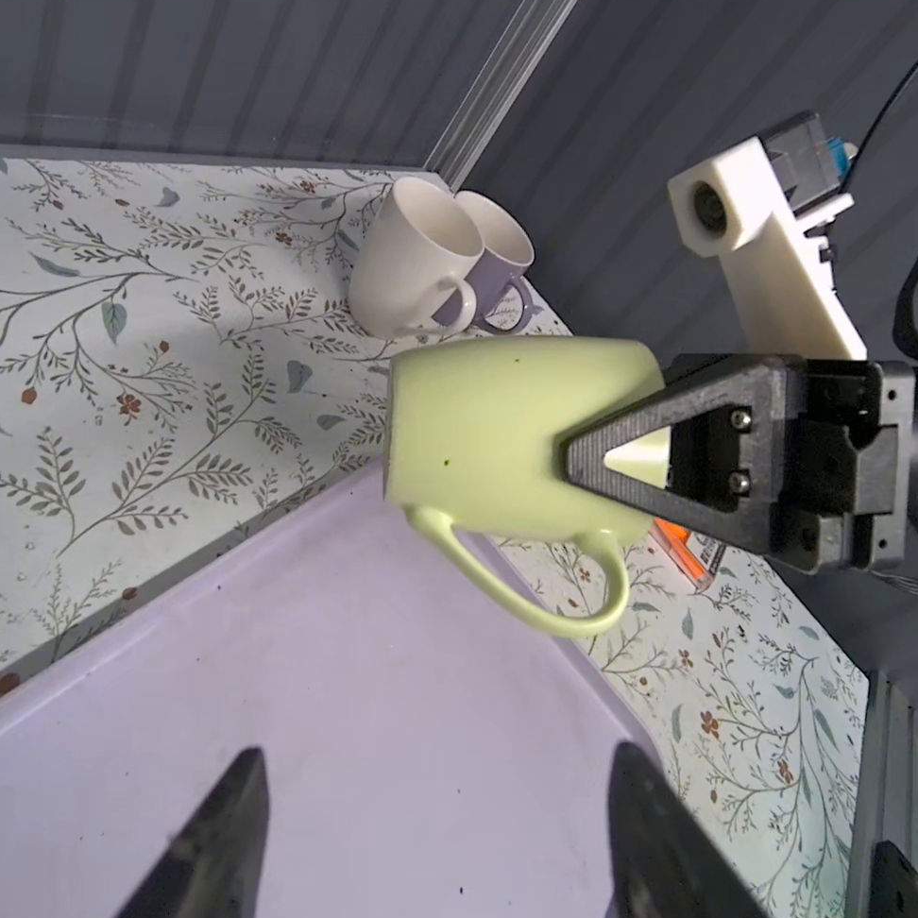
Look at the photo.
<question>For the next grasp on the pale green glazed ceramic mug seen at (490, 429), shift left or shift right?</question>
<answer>right</answer>
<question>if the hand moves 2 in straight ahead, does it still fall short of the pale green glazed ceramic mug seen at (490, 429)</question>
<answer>yep</answer>
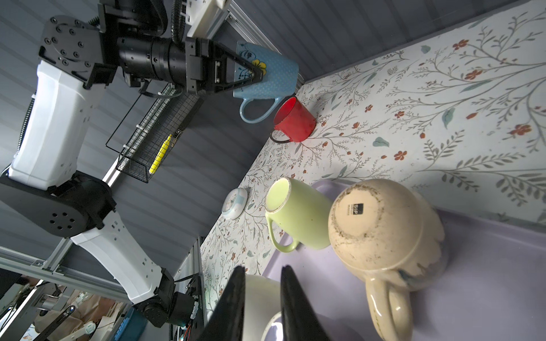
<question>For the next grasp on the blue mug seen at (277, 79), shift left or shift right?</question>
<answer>right</answer>
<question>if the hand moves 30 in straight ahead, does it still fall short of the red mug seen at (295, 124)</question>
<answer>nope</answer>
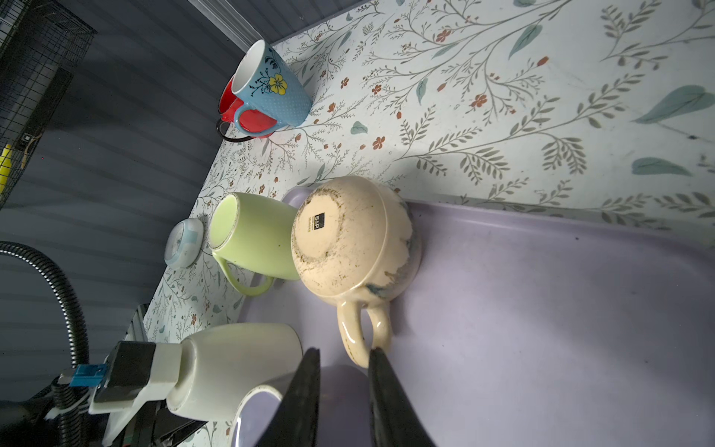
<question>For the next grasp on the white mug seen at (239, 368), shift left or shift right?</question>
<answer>left</answer>
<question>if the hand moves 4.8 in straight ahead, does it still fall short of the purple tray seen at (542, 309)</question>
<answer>nope</answer>
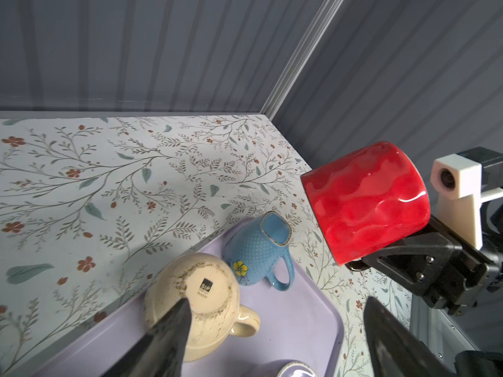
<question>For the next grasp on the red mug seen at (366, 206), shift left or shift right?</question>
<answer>right</answer>
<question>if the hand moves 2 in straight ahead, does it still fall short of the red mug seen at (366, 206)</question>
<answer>yep</answer>
